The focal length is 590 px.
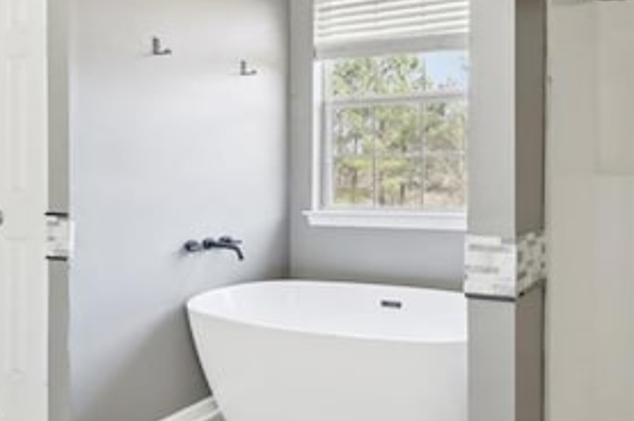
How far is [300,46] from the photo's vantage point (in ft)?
10.9

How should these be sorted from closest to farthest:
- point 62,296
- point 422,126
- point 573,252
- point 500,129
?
point 500,129 → point 573,252 → point 62,296 → point 422,126

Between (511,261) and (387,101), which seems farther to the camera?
(387,101)

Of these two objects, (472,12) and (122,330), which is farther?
(122,330)

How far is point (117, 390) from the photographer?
252 cm

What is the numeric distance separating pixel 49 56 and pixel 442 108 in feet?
5.64

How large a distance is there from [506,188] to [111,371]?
5.77 feet

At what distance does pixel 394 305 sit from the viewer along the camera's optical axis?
9.34ft

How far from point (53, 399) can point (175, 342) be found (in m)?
0.51

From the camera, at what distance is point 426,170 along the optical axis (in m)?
3.01

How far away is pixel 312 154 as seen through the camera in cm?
333

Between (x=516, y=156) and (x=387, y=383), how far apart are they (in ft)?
3.14

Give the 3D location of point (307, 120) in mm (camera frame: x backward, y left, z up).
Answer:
(-3324, 15, 512)

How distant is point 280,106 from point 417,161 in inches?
32.9

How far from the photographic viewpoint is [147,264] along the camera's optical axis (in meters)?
2.64

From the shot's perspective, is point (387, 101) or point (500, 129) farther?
point (387, 101)

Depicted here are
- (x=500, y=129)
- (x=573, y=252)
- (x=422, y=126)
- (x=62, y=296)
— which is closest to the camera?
(x=500, y=129)

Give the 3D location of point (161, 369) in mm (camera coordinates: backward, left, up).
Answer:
(-2706, 615, -665)

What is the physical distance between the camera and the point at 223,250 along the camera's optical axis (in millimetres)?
3009

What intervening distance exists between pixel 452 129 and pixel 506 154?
59.7 inches

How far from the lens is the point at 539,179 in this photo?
1.64 m

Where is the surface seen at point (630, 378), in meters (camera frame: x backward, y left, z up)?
(-2.25, -1.30, -0.69)

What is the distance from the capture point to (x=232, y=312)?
290 cm
